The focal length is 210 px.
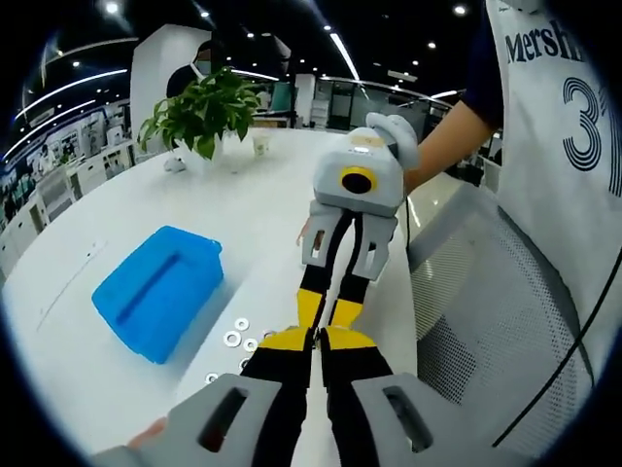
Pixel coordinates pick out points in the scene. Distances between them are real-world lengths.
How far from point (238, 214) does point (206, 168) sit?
0.359 m

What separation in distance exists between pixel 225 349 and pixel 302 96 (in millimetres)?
6913

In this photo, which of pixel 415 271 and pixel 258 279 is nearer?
pixel 258 279

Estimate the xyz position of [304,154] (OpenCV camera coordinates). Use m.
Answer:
(-0.041, -0.345, 0.833)

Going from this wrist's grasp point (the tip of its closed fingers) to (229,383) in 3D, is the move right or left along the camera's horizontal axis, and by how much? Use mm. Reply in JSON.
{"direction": "left", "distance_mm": 31}

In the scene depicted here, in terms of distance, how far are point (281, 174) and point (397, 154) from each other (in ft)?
1.619

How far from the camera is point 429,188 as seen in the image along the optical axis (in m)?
3.188

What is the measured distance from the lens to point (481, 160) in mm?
3658

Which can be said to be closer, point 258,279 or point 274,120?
point 258,279

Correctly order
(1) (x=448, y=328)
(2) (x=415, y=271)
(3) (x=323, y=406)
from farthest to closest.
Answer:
(2) (x=415, y=271)
(1) (x=448, y=328)
(3) (x=323, y=406)

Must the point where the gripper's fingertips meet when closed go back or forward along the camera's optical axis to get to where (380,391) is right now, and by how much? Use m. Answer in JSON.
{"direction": "back", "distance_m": 0.068}

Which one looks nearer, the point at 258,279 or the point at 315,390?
the point at 315,390

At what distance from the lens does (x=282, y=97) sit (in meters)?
1.440

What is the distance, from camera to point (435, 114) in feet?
14.961

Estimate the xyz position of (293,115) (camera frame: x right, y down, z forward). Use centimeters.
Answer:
(-18.9, -106.2, 159.8)

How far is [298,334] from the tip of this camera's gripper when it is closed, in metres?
0.020

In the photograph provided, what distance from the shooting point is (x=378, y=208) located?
6.51 inches

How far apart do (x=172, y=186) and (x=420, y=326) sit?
2.240ft

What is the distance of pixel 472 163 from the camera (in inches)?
147.87

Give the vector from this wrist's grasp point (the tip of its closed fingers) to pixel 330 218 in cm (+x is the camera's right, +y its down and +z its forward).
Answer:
(1.2, -7.3, 7.0)

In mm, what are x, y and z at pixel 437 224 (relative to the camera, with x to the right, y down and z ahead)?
(205, -17, 296)

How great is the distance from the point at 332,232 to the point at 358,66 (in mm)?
6140

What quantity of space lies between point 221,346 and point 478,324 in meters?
0.293

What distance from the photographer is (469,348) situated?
0.163 meters

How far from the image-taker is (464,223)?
0.806 ft

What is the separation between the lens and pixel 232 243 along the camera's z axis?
0.317 meters

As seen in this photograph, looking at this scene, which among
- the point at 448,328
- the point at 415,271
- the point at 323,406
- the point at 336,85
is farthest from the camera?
the point at 336,85
